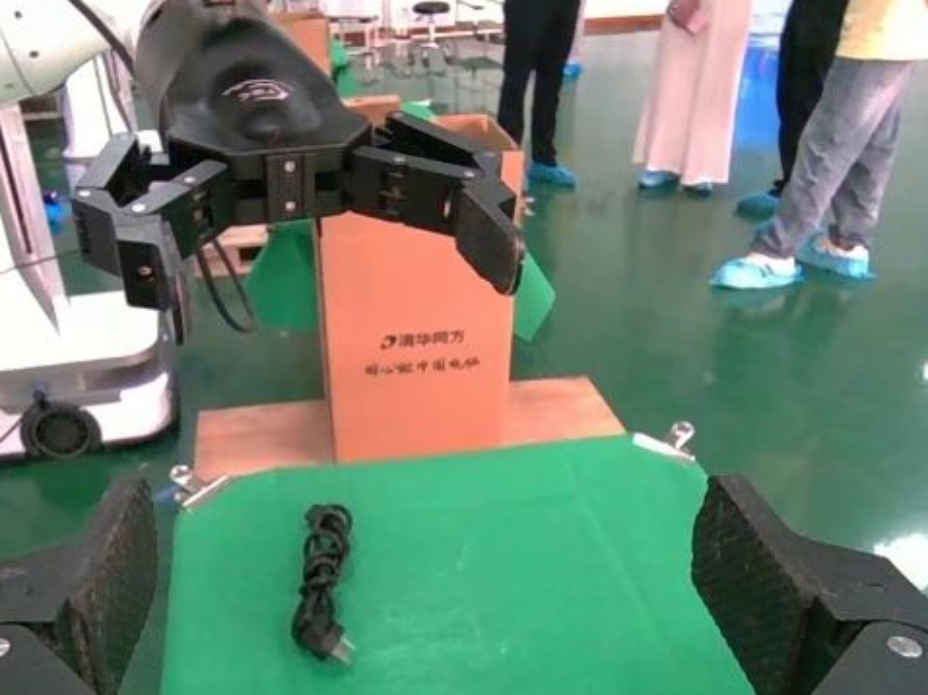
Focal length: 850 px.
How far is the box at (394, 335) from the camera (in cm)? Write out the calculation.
Physical size ≈ 27.9 cm
Opposite edges: (323, 339), (511, 329)
Size in pixels = sqrt((511 - 323)^2 + (339 - 329)^2) = 188 px
Depth = focal length * physical size / size in pixels = 850 * 27.9 / 188 = 126.1 cm
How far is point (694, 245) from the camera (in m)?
2.412
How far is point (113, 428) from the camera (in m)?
1.519
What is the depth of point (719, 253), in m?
2.371
